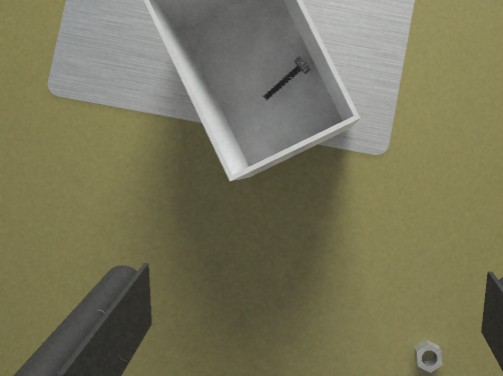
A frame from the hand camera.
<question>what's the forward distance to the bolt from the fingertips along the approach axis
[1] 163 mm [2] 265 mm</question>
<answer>[2]</answer>
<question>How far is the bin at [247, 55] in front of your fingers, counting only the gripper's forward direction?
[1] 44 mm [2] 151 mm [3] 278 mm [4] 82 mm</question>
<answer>[3]</answer>
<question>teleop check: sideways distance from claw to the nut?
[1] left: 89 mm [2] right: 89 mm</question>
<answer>[2]</answer>
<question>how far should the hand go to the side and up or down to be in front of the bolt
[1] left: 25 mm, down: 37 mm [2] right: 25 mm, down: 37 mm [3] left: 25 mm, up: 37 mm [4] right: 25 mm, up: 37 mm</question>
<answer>[3]</answer>
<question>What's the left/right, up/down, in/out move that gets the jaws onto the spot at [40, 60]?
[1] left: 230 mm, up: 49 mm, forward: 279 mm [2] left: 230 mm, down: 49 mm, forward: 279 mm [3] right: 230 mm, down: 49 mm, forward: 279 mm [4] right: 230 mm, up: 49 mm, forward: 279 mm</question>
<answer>[1]</answer>
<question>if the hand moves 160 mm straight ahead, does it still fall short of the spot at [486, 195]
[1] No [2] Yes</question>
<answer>[2]</answer>
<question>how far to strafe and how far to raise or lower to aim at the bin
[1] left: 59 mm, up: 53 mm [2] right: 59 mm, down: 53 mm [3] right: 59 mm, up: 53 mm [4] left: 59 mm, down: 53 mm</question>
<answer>[1]</answer>
